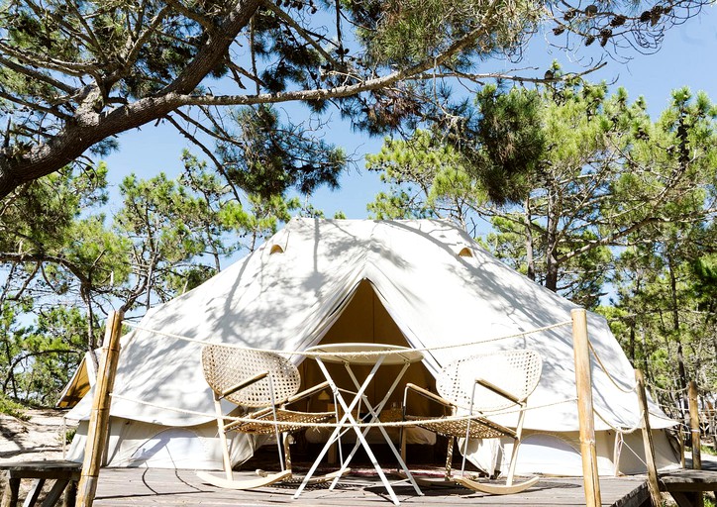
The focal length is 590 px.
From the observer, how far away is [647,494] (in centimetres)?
325

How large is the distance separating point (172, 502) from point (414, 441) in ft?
10.5

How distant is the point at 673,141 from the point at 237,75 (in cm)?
502

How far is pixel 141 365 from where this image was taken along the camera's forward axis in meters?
4.40

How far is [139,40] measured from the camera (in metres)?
3.85

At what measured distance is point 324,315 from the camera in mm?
4070

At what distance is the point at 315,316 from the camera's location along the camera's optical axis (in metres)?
4.13

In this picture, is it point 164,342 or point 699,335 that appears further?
point 699,335

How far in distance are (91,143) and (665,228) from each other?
24.9ft

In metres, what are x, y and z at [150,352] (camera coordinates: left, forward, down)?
(1.61, 4.54, 0.76)

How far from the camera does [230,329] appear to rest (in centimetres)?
444

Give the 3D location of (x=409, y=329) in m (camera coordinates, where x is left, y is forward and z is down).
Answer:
(-0.35, 4.02, 0.52)

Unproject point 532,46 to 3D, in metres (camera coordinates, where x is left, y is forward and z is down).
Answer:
(-1.11, 3.73, -1.32)

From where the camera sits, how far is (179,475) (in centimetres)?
333

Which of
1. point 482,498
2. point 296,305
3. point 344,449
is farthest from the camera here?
point 344,449

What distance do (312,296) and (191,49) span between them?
2557 mm

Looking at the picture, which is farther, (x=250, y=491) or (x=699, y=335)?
(x=699, y=335)

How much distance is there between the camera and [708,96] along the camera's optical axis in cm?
684

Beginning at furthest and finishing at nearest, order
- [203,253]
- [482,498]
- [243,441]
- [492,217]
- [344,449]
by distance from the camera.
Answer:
1. [203,253]
2. [492,217]
3. [344,449]
4. [243,441]
5. [482,498]

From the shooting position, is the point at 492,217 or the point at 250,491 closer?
the point at 250,491

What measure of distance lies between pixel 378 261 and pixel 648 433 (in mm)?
2147

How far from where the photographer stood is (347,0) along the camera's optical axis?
4828 mm

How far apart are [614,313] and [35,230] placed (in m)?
11.0
